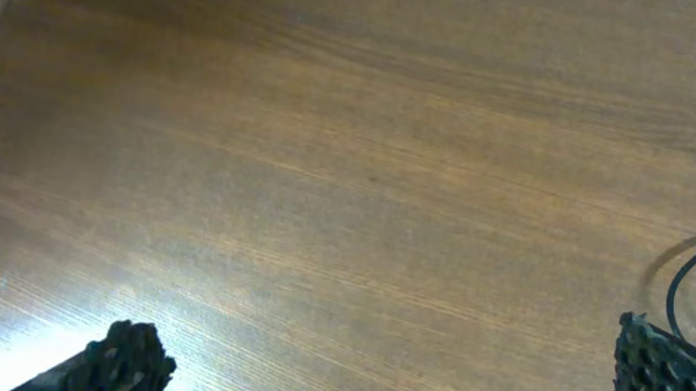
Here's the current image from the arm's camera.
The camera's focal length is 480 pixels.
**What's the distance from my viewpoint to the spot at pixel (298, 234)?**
39.8 centimeters

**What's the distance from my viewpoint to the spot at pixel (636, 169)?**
34.9 centimeters

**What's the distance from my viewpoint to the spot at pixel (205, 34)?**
46.2 centimeters

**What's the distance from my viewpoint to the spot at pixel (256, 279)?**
39.8 centimeters

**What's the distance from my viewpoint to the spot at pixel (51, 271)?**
44.1 centimeters

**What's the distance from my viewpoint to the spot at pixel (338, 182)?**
40.0 centimeters

